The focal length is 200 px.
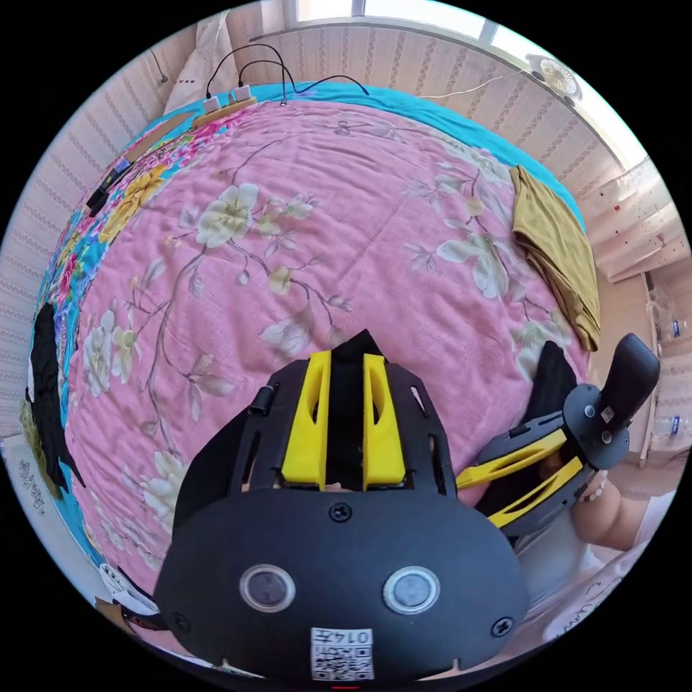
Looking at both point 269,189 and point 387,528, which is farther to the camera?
point 269,189

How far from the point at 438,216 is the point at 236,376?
29.1 centimetres

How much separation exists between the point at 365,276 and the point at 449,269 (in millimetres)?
94

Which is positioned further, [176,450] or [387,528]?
[176,450]

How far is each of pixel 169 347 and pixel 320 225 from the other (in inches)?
8.35

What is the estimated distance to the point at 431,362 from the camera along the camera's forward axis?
18.1cm

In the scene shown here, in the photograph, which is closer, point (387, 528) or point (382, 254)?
point (387, 528)

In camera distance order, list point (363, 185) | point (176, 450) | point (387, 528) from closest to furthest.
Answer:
point (387, 528)
point (176, 450)
point (363, 185)

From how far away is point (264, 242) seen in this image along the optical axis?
0.191 m

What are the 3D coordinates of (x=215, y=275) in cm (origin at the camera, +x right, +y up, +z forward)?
(-14.0, 8.2, 17.9)

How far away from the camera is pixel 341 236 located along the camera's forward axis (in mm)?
197

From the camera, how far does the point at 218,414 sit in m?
0.170

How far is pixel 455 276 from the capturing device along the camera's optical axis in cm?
19.3

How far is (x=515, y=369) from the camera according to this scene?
0.600 ft

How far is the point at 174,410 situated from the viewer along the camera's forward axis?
165 millimetres

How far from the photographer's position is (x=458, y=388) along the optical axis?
179 mm

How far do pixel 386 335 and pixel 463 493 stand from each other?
185 mm

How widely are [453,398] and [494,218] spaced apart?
0.255 meters

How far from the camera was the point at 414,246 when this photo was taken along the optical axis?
7.79 inches

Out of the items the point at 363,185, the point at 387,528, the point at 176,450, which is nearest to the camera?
the point at 387,528

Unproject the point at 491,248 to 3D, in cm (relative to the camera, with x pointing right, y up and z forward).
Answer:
(18.1, 13.3, 19.8)

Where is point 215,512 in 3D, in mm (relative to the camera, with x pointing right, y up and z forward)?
(-40, -48, 42)

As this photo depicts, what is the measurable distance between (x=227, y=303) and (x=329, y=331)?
4.25 inches
